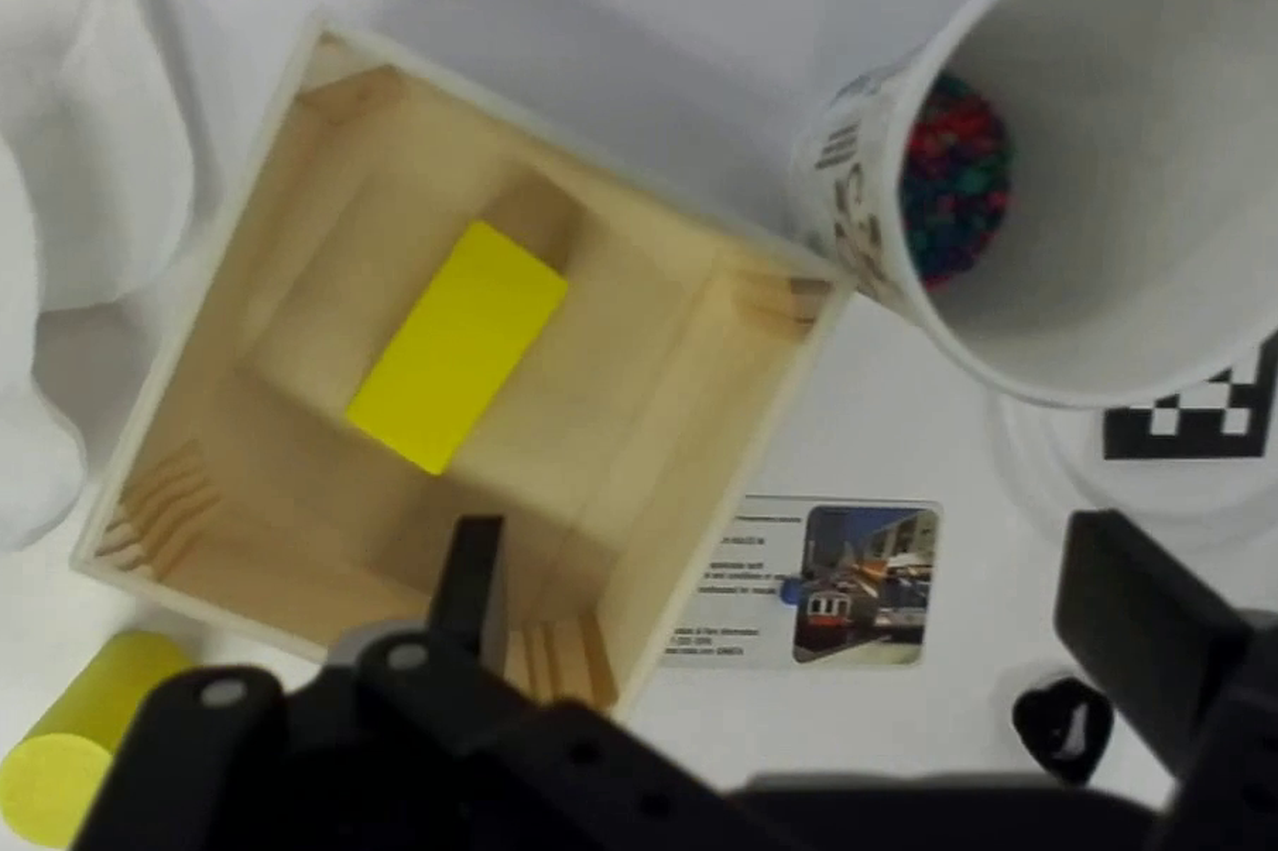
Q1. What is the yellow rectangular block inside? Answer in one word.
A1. Box

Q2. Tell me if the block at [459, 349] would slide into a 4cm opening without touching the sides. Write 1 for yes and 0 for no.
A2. 1

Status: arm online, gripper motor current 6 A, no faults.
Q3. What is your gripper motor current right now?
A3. 6 A

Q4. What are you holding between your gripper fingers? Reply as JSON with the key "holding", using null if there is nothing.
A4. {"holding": null}

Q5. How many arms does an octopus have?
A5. An octopus has eight arms.

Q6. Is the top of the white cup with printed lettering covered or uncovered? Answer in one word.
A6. Uncovered

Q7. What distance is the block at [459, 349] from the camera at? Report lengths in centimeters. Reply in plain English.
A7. Around 25.7cm.

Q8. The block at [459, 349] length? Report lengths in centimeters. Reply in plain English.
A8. 6.1cm.

